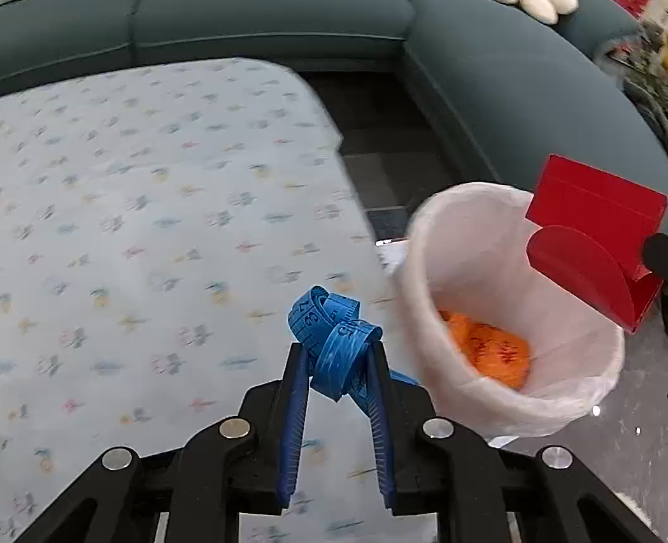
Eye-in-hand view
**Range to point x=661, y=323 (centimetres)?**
Its depth is about 98.9 centimetres.

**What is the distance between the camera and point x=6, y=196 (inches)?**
The camera is 11.4 inches from point x=6, y=196.

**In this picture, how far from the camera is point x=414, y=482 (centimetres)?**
I'd say 6.6 centimetres.

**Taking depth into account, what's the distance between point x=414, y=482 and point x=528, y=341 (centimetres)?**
It comes to 45.7 centimetres.

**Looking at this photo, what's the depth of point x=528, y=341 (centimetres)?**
About 45.5 centimetres.

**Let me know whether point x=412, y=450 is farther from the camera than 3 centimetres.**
Yep

